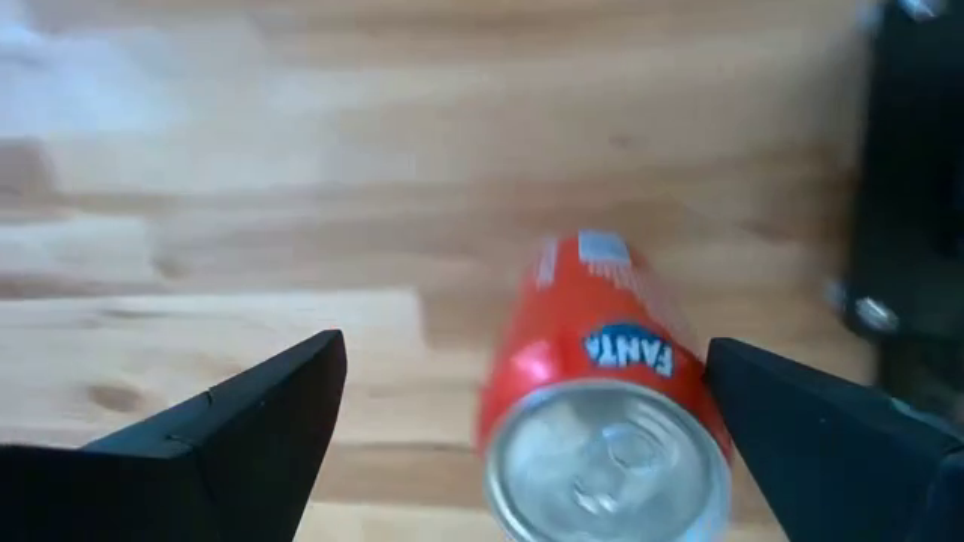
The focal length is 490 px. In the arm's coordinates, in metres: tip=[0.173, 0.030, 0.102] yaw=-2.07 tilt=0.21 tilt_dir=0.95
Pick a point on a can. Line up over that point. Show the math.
Can: at (604, 443)
Where the gripper would land: (569, 231)
Gap right in the image: about 0.016 m
Gap up in the image: about -0.016 m
Image right, in the arm's axes = (cos(yaw), sin(yaw)) = (cos(-2.07), sin(-2.07)) = (-0.479, -0.878)
Image up, in the arm's axes = (-sin(yaw), cos(yaw)) = (0.878, -0.479)
Move = gap right * image right + gap up * image up = 0.016 * (-0.479, -0.878) + (-0.016) * (0.878, -0.479) = (-0.022, -0.006) m
New position = tip + move = (0.173, 0.030) + (-0.022, -0.006) = (0.151, 0.024) m
Distance to move = sqrt((-0.022)^2 + (-0.006)^2) = 0.023 m
Lined up to begin with (within 0.02 m)? 0.023 >= 0.02, so no
